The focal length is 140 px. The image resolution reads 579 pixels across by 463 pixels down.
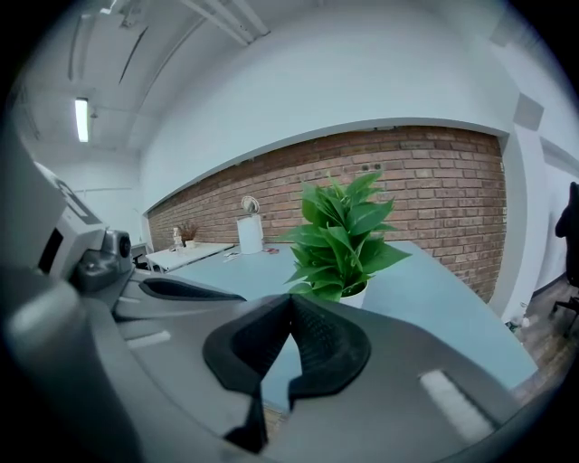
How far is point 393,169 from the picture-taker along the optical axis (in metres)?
0.619

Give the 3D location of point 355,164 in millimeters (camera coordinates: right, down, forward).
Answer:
(370, -375, 699)

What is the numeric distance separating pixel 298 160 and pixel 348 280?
32.56 inches

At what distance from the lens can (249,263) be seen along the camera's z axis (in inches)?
24.86

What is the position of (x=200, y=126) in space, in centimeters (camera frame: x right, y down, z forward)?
(-86.8, -98.5, 97.3)

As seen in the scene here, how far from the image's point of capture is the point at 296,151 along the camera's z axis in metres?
0.819

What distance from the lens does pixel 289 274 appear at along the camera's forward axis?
1.559ft

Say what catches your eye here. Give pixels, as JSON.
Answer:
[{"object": "plant", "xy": [344, 239]}]

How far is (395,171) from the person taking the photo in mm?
617

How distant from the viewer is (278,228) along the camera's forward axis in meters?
0.964

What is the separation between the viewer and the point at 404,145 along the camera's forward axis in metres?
0.564

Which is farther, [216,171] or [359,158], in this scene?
[216,171]

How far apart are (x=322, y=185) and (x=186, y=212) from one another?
1614 mm

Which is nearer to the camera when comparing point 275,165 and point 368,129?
point 368,129

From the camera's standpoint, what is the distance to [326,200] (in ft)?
0.620

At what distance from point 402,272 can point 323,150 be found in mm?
754

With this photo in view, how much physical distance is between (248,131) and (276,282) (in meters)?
0.943

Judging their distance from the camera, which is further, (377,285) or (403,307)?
(377,285)
